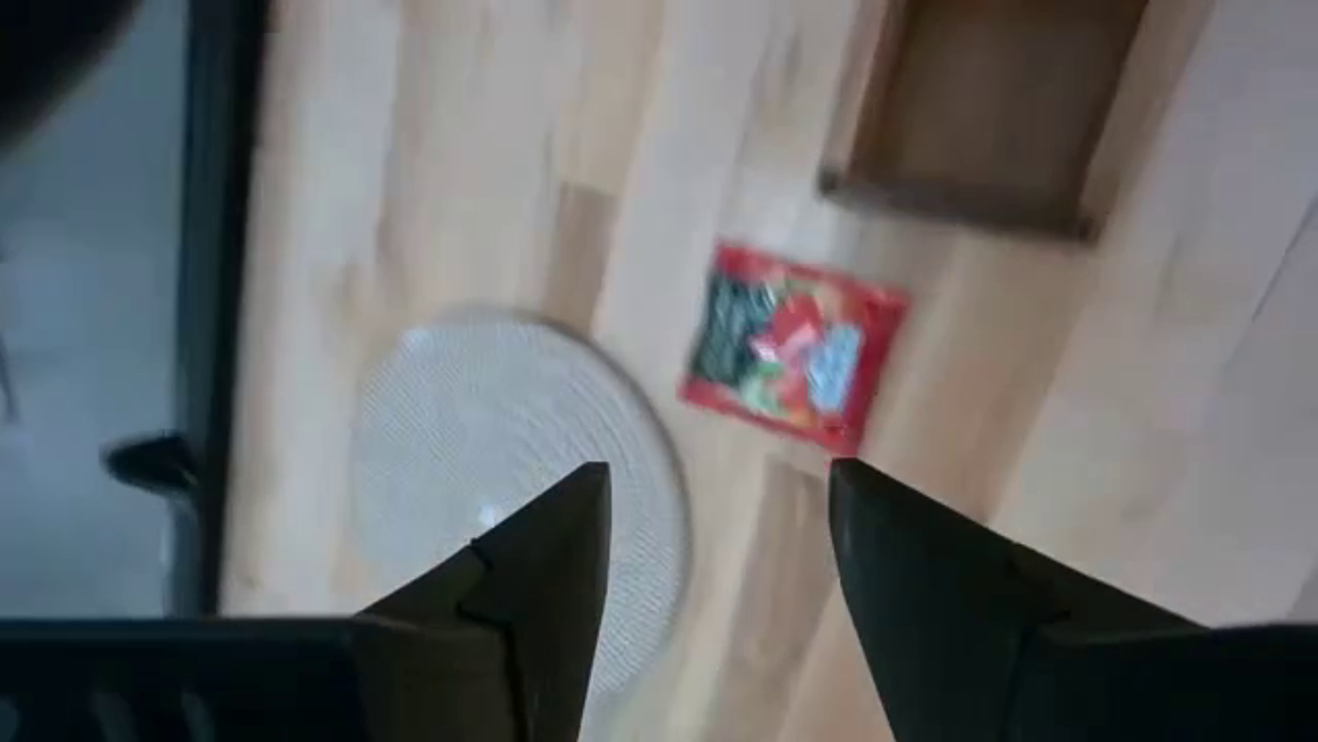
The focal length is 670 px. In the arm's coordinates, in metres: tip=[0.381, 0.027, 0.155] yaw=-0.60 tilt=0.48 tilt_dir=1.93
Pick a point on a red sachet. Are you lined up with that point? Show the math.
Red sachet: pixel (798, 372)
Where the gripper would land: (854, 397)
Offset right in the image: about -0.021 m
Offset up in the image: about 0.008 m
Image right, in the arm's axes = (cos(yaw), sin(yaw)) = (cos(-0.60), sin(-0.60)) = (0.825, -0.565)
Image up, in the arm's axes = (-sin(yaw), cos(yaw)) = (0.565, 0.825)
Move = offset right * image right + offset up * image up = -0.021 * (0.825, -0.565) + 0.008 * (0.565, 0.825) = (-0.013, 0.018) m
Goal = tip + move = (0.381, 0.027) + (-0.013, 0.018) = (0.368, 0.045) m
Distance to move = sqrt((-0.013)^2 + 0.018^2) = 0.022 m
Lined up (within 0.02 m)? 0.022 >= 0.02, so no
